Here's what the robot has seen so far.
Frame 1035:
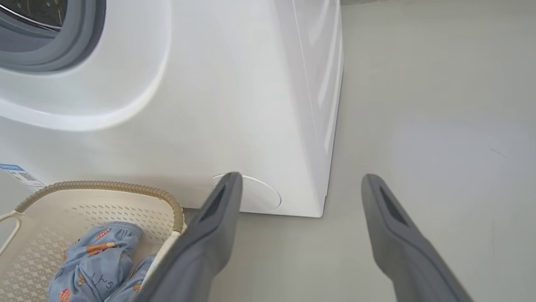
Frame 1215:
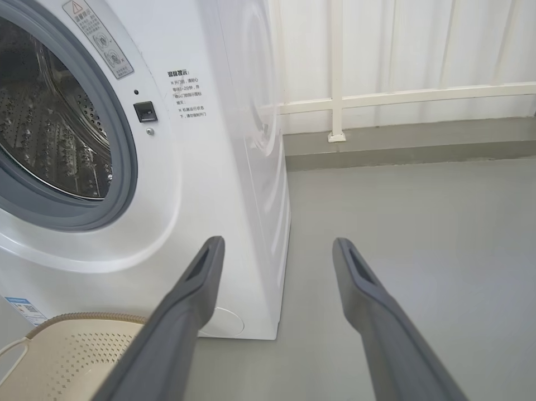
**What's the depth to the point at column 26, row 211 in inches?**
It's 16.8 inches away.

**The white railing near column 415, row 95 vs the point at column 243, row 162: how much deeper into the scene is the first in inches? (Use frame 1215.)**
Close to 25.2 inches.

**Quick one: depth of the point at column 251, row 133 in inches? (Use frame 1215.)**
Close to 14.4 inches.

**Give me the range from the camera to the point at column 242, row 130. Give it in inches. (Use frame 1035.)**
12.6 inches from the camera.

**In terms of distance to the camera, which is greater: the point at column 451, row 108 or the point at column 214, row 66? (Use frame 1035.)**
The point at column 451, row 108, I'd say.

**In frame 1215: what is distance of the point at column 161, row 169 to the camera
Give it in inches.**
13.6 inches or so.

